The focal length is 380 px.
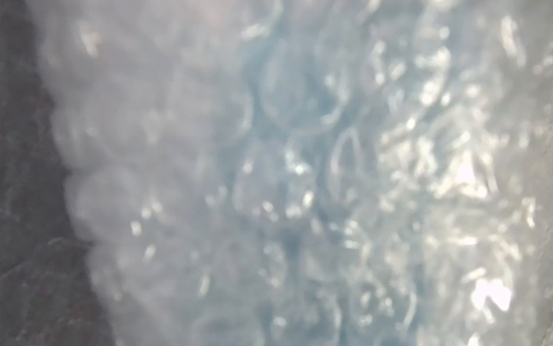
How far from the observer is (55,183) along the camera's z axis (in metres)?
0.107

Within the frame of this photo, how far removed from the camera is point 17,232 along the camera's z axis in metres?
0.108

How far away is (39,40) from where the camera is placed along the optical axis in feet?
0.333

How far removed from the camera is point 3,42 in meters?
0.102

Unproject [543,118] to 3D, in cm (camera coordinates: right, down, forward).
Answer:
(8.5, -1.7, 10.9)

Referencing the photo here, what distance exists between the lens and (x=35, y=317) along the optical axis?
0.112m

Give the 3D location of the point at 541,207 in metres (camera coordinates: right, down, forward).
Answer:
(0.091, 0.011, 0.114)

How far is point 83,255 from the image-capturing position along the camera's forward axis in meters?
0.109

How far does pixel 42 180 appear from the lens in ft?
0.349

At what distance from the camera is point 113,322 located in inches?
4.40

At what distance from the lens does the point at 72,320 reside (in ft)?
0.368
